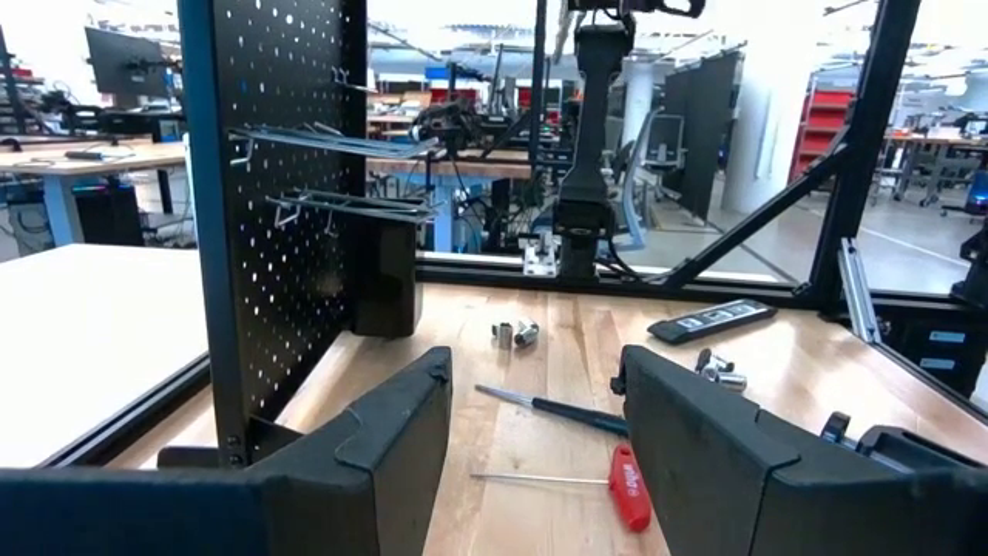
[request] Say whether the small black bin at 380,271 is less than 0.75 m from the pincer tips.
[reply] yes
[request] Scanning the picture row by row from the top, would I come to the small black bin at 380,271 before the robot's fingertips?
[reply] yes
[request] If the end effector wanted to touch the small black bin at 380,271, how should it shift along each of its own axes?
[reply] 0.128 m left; 0.104 m down; 0.376 m forward
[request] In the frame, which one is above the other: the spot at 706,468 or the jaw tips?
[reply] the jaw tips
